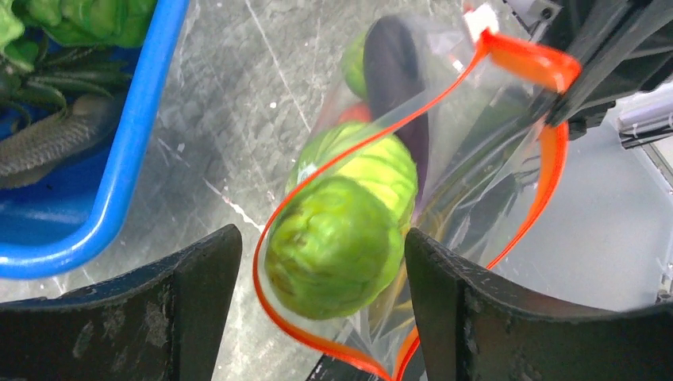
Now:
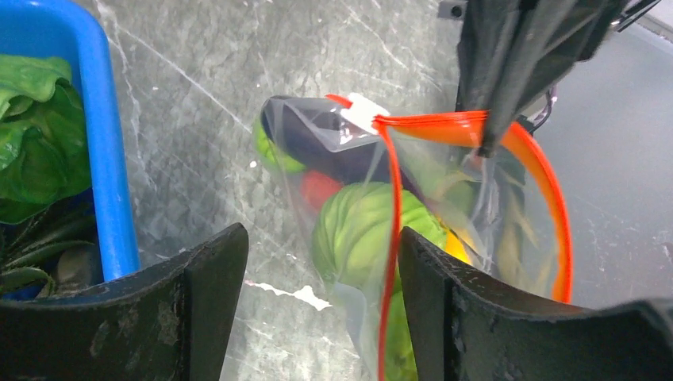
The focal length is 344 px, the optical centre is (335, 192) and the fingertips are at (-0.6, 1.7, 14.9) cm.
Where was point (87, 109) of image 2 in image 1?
out of view
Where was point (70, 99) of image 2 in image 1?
out of view
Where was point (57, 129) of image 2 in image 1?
out of view
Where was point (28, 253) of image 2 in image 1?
[57, 78]
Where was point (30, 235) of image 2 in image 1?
[66, 64]
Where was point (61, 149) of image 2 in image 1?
[127, 2]
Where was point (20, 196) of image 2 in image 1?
[81, 20]
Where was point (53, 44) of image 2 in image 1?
out of view
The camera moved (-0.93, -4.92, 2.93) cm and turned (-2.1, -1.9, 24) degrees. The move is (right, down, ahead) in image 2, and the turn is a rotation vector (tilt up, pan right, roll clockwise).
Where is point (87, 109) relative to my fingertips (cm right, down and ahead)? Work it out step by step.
Same point in image 1: out of view, so can't triangulate
Depth ≈ 21.7 cm
Right of the camera ≈ -15.9 cm
Down from the camera ≈ -5.3 cm
Offset = (right, down, depth) − fingertips = (-15.9, -5.3, 21.7) − (-0.6, 1.7, 14.9) = (-15.3, -7.0, 6.8) cm
Would the fingertips close on that exact spot? no
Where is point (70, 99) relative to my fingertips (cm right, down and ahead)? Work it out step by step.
Same point in image 1: out of view, so can't triangulate
Depth ≈ 23.1 cm
Right of the camera ≈ -18.1 cm
Down from the camera ≈ -6.3 cm
Offset = (right, down, depth) − fingertips = (-18.1, -6.3, 23.1) − (-0.6, 1.7, 14.9) = (-17.5, -8.0, 8.2) cm
Would the fingertips close on that exact spot? no
